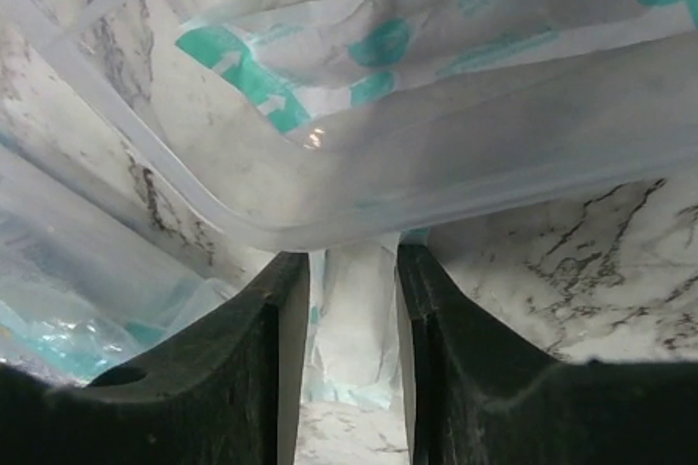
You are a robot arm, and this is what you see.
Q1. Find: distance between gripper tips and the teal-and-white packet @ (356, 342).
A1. 0.046 metres

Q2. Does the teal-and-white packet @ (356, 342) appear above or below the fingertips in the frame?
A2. below

